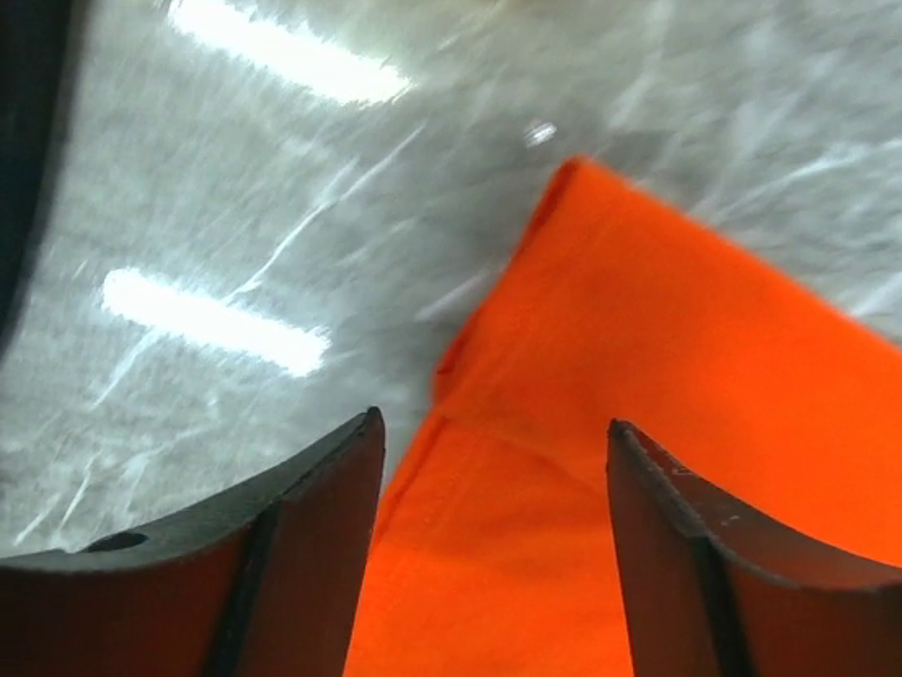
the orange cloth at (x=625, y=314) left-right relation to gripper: right
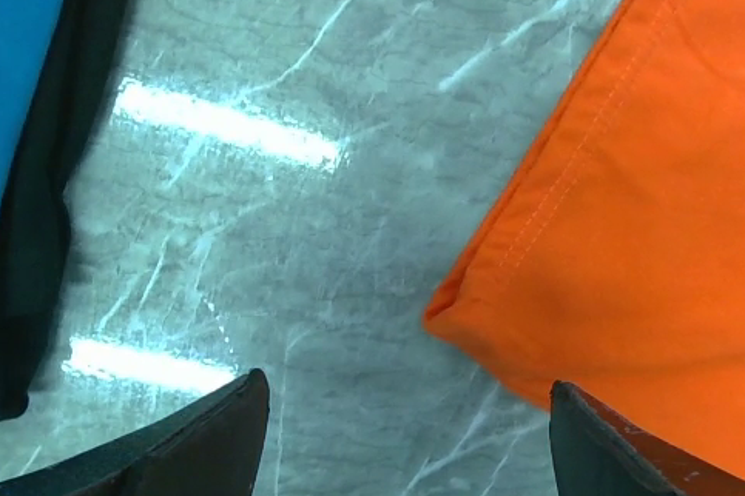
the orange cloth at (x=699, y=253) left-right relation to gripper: right
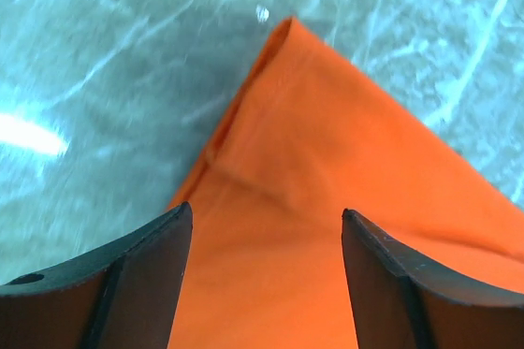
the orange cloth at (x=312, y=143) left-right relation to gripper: right
